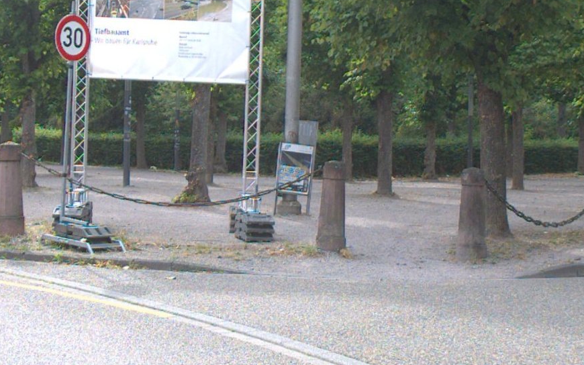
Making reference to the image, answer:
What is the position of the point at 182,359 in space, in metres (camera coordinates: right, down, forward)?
(-0.77, 1.18, 7.59)

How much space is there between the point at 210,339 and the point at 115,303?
2.05m

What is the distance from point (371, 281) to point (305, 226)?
220 inches

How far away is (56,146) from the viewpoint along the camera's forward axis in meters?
61.1

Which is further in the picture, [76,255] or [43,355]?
[76,255]

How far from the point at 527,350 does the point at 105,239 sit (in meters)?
6.83

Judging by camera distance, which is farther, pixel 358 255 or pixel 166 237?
pixel 166 237

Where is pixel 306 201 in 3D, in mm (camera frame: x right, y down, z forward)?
(304, 394, 23698)

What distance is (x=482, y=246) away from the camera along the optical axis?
14.2 metres

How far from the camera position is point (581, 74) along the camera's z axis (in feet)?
117

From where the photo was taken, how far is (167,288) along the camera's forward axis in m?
11.0

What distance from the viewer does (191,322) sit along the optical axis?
29.9ft

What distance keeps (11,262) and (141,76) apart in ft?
12.5

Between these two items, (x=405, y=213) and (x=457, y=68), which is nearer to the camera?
(x=457, y=68)

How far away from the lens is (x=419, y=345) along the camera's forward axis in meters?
8.23

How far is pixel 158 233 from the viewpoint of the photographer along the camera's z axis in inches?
623

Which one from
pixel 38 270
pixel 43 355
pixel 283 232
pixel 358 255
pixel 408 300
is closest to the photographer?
pixel 43 355

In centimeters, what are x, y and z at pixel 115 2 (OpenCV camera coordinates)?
(-256, -250, 1556)

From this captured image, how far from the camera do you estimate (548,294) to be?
11.3 meters

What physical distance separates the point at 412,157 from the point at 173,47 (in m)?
34.0

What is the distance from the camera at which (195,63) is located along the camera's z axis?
51.6 ft

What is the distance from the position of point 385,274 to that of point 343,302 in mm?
2747

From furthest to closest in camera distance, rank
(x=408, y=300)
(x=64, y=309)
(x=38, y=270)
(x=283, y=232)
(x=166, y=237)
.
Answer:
(x=283, y=232) → (x=166, y=237) → (x=38, y=270) → (x=408, y=300) → (x=64, y=309)
